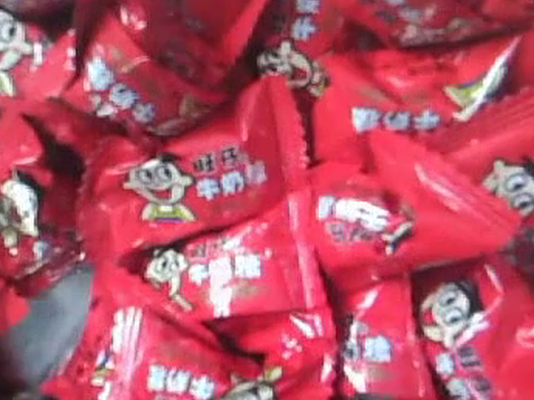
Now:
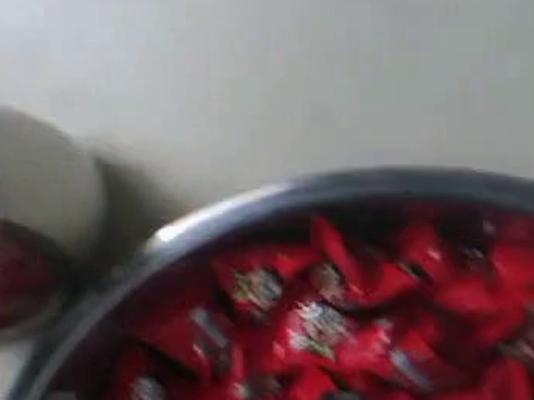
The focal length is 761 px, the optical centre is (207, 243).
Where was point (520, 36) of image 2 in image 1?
out of view
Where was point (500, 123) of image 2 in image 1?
out of view
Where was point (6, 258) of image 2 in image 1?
out of view
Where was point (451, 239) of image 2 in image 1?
out of view
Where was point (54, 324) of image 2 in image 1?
out of view
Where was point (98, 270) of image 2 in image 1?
out of view
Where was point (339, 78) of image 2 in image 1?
out of view
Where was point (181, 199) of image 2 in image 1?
out of view
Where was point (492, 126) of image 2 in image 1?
out of view
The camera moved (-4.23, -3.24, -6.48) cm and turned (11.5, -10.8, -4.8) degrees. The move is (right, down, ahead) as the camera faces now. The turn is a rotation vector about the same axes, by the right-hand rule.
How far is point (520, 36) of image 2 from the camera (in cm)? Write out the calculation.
Match in image 1: out of view, so can't triangulate
Depth by eye ≈ 20.5 cm
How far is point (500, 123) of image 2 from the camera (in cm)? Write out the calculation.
Match in image 1: out of view, so can't triangulate
Depth by eye ≈ 20.6 cm
